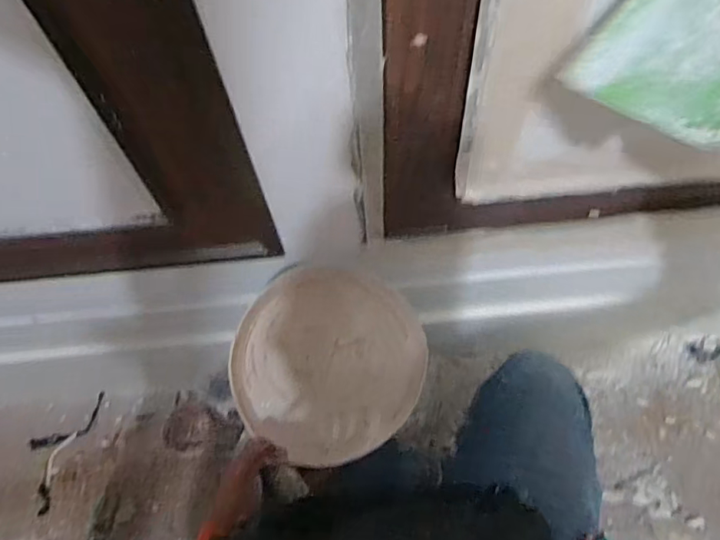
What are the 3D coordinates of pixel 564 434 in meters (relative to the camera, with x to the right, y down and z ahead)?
(0.259, 0.208, 0.685)

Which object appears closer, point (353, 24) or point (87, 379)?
point (353, 24)

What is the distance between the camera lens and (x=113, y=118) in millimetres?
426

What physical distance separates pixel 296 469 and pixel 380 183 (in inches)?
11.44

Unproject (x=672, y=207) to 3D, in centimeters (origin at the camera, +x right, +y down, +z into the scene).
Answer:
(36.2, -7.2, 63.1)

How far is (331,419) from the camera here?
23.03 inches

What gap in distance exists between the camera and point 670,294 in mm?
774

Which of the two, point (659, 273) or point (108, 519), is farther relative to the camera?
point (108, 519)

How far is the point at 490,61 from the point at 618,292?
491 mm

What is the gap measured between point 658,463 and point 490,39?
0.803 metres

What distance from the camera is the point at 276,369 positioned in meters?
0.601

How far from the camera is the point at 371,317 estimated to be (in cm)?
61.7

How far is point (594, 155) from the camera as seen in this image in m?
0.514

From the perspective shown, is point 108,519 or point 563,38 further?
point 108,519

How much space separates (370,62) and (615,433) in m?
0.793

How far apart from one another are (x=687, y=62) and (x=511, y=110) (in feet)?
0.562

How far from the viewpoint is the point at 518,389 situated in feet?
2.419

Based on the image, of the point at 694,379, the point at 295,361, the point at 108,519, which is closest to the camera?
the point at 295,361

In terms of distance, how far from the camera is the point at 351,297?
61.6 cm

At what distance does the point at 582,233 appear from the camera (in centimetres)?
66.2

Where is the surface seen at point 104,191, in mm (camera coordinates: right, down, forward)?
(-239, -73, 518)

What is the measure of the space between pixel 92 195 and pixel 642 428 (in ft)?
2.939

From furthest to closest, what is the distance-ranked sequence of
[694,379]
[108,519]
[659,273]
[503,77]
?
[694,379]
[108,519]
[659,273]
[503,77]
